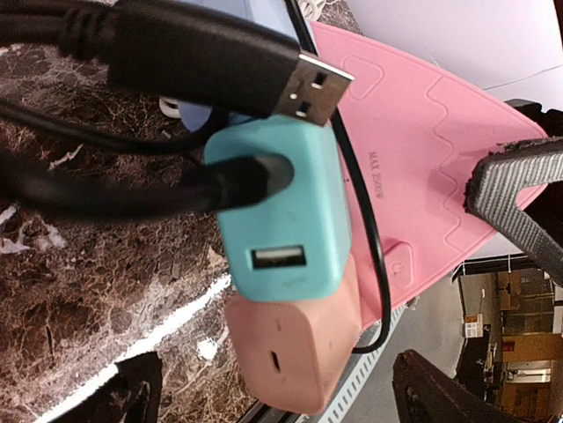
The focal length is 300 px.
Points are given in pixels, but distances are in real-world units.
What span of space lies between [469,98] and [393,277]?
0.222 feet

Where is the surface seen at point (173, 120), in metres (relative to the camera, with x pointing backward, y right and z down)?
(-0.216, -0.077, -0.071)

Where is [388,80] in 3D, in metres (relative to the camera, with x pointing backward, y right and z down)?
(-0.084, 0.036, -0.041)

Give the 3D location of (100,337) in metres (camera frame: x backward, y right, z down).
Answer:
(-0.155, -0.107, 0.077)

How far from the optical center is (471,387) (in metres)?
2.39

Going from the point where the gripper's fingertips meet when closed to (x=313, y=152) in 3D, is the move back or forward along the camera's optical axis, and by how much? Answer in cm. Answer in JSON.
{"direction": "back", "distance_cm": 3.0}

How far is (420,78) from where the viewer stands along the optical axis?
79 mm

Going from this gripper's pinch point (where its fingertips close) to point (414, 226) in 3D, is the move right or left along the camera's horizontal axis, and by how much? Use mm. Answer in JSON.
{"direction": "right", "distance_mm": 46}

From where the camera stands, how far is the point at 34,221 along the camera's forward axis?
139 mm

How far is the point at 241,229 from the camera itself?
6.8 centimetres

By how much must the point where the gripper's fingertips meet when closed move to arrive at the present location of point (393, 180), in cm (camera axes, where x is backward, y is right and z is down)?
(0.0, 3.7, -6.5)

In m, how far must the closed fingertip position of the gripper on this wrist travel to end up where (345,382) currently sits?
0.27

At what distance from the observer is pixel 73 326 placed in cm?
14.5

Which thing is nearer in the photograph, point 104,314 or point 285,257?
point 285,257

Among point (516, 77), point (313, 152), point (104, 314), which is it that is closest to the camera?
point (313, 152)

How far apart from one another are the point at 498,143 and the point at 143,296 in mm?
203

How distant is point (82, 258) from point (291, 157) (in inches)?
6.22

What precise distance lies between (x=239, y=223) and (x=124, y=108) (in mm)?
174

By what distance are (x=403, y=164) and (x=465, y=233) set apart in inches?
1.34

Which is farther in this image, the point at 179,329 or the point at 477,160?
the point at 179,329

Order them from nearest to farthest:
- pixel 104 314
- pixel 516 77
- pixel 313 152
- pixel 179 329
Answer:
pixel 313 152 < pixel 104 314 < pixel 179 329 < pixel 516 77

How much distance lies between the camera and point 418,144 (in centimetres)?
8.5

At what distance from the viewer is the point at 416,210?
9.4 cm

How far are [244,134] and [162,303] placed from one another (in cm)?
16.4

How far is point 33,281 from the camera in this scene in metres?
0.13

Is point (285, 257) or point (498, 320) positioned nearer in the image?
point (285, 257)

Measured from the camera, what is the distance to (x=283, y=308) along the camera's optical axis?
7.1 centimetres
